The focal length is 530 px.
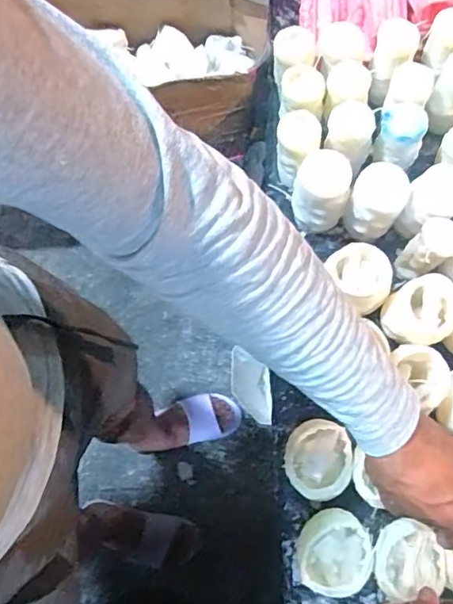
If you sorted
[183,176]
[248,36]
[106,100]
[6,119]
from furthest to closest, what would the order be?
1. [248,36]
2. [183,176]
3. [106,100]
4. [6,119]

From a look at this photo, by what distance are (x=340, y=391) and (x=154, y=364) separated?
0.997 m

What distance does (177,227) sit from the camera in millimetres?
303

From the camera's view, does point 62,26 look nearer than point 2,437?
Yes

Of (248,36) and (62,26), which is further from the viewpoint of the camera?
(248,36)

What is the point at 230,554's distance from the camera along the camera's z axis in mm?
1184

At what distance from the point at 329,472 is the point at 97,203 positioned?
0.390 meters

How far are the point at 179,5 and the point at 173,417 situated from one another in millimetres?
850

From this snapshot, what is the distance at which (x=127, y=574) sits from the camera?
46.95 inches

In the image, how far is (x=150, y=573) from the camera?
3.910 ft

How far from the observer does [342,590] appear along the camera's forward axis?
49.3cm

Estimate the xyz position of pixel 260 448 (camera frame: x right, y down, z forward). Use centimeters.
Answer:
(8.5, 33.7, 123.0)

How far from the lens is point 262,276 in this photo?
1.069ft

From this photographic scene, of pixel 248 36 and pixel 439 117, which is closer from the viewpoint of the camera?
pixel 439 117

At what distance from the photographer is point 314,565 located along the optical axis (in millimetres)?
507

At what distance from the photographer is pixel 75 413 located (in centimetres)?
52.9

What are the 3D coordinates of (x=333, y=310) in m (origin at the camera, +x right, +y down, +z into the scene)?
(0.075, 0.006, 0.358)

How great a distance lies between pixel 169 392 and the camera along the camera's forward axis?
4.280ft

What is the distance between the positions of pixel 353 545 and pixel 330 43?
22.82 inches

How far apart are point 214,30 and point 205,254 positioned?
2.384ft

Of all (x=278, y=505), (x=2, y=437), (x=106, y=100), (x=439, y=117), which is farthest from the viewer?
(x=278, y=505)

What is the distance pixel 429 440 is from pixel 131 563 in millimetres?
979

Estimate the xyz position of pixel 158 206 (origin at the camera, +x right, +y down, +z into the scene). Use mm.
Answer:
(-35, -53, 297)
